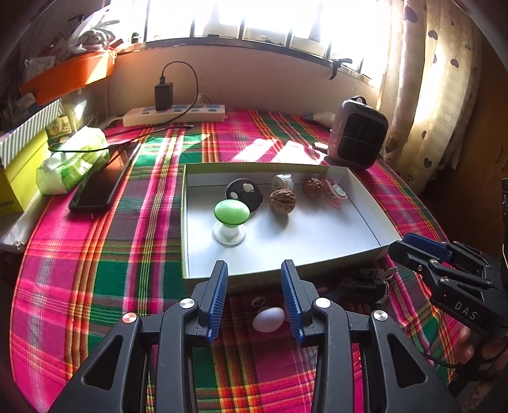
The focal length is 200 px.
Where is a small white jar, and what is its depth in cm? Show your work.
Pixel: (282, 181)
Opposite edges: (271, 182), (293, 182)
Size in pixels = 293 − 271 = 22 px
Physical size ≈ 2.7 cm
Depth = focal length × physical size ÷ size in pixels = 200 × 2.7 ÷ 22 = 24.5 cm
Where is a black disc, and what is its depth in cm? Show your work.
Pixel: (243, 192)
Opposite edges: (229, 184), (261, 202)
Size in pixels = √((261 − 229)² + (202 − 184)²) = 37 px
Physical size ≈ 4.2 cm
Depth = focal length × physical size ÷ size in pixels = 200 × 4.2 ÷ 37 = 22.7 cm
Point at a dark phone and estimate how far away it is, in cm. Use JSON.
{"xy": [101, 184], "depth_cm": 21.3}
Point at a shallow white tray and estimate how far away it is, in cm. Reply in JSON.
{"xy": [317, 231], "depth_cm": 22.4}
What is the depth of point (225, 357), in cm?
12.0
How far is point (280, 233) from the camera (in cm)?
21.3
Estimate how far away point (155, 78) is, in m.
0.402
